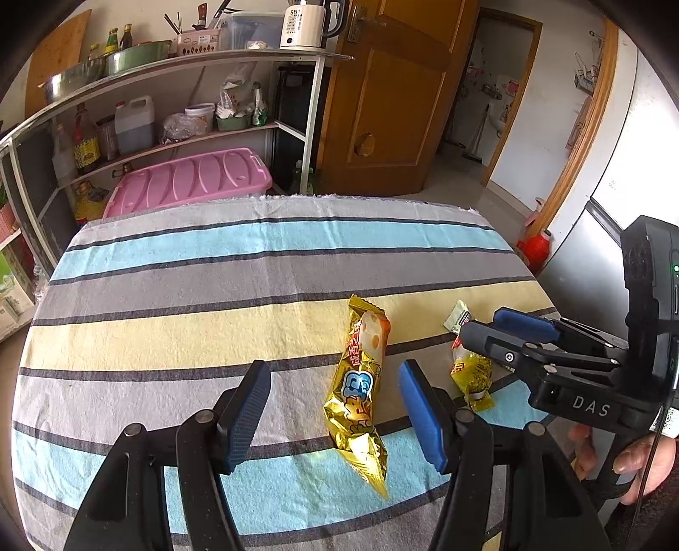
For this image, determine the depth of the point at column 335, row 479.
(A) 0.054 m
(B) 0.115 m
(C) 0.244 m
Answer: B
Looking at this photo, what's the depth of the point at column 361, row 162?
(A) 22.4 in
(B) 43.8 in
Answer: B
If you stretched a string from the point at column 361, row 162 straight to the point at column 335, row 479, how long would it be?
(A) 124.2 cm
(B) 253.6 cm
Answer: A
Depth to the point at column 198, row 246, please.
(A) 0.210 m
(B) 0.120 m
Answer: A
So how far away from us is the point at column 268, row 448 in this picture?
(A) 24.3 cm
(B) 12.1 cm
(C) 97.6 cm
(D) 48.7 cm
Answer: B
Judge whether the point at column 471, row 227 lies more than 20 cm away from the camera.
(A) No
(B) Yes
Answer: B
